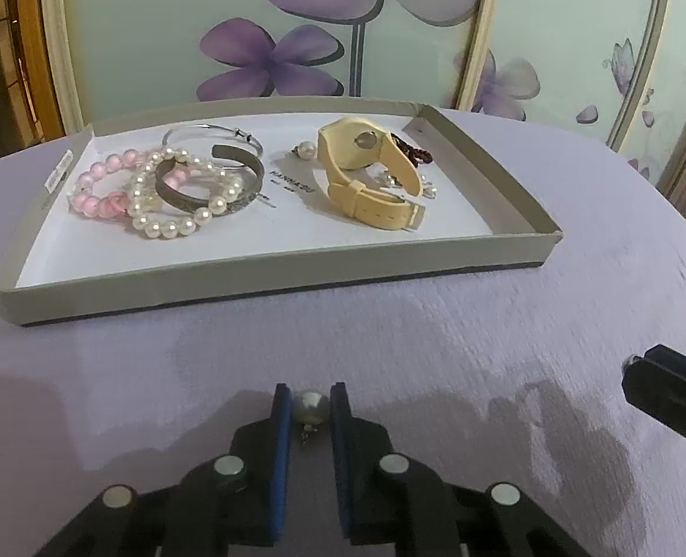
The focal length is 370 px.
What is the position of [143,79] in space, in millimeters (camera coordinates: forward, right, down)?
(516, -347, -371)

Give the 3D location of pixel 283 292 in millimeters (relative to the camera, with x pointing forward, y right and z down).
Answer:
(163, -26, 6)

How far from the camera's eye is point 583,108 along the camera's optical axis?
0.902 metres

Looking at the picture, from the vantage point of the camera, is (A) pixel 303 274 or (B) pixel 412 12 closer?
(A) pixel 303 274

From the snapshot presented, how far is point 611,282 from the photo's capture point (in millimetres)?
212

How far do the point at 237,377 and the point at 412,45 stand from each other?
74.2 centimetres

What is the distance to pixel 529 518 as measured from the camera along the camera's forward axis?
56 millimetres

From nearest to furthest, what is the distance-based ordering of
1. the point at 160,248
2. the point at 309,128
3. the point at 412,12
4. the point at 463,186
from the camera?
the point at 160,248 < the point at 463,186 < the point at 309,128 < the point at 412,12

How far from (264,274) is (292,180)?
4.00 inches

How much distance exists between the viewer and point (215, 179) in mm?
209

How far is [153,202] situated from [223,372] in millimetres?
117

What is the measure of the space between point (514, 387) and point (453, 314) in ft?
0.150

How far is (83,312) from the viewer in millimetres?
131

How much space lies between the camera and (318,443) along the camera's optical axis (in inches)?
4.59

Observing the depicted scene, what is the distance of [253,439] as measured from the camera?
0.087 metres

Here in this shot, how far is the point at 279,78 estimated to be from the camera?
61.3cm

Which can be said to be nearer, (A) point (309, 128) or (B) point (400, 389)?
(B) point (400, 389)

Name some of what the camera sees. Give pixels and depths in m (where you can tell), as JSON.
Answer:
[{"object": "dark bangle", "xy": [205, 201]}, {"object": "grey tray", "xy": [254, 276], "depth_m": 0.147}, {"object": "pearl bracelet", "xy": [169, 225]}, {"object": "pink bead bracelet", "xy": [99, 192]}, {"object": "beige watch strap", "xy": [372, 180]}, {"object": "pearl earring", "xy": [309, 407], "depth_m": 0.118}]
